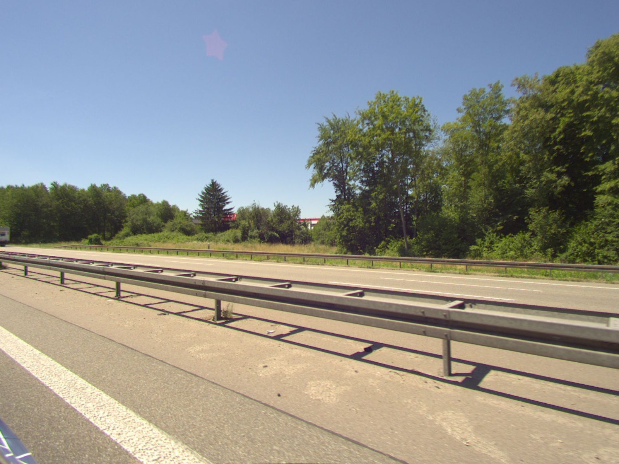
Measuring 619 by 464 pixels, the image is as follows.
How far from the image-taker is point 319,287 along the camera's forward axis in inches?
480

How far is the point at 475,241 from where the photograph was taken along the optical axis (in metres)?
39.5

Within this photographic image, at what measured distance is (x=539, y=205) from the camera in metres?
42.0

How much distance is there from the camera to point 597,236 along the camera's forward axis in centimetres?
3202

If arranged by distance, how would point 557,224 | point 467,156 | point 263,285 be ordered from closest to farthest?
point 263,285, point 557,224, point 467,156

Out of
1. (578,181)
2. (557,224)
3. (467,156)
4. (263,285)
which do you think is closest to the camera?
(263,285)

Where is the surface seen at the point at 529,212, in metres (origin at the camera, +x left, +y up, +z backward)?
(-22.06, 1.86, -39.42)

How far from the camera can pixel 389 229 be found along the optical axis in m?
46.0

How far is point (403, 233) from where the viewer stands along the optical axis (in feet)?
135

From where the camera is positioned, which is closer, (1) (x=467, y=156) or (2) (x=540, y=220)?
(2) (x=540, y=220)

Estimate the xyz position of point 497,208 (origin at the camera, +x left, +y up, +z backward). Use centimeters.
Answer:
(-1929, 238, -4019)

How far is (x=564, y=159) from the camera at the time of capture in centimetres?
3960

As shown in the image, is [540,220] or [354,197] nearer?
[540,220]

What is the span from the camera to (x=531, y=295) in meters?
11.4

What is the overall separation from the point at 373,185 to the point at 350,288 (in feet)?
127

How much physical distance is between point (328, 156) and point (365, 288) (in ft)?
132

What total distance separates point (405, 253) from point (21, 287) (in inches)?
1384

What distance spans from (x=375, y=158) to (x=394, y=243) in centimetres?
1296

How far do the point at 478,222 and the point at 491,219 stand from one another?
1998 mm

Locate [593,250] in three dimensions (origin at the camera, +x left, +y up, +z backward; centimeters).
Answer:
(-2286, -144, -3173)

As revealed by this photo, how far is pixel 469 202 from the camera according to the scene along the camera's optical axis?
141ft

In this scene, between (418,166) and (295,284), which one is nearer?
(295,284)

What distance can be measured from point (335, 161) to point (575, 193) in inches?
1019
